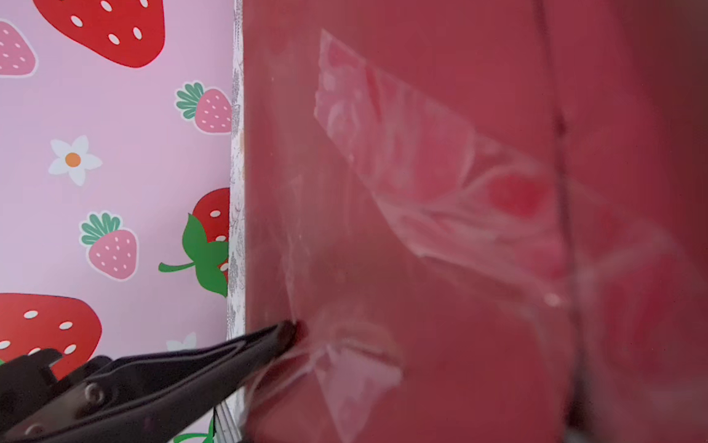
Between the surface at x=102, y=384 and the surface at x=139, y=277, which is further from where the shot was taken?
the surface at x=139, y=277
what's the real distance the surface at x=106, y=187 to the surface at x=187, y=53
(in centimetres)
22.1 cm
How far is the surface at x=136, y=34 to the surface at x=83, y=111? (in centimetres)
12.8 cm
Quick one: depth of the surface at x=187, y=53? (in centimetres)
60.6 cm
So how far away from us is the surface at x=136, y=34 in this picture? (in centimetres)
57.2 cm
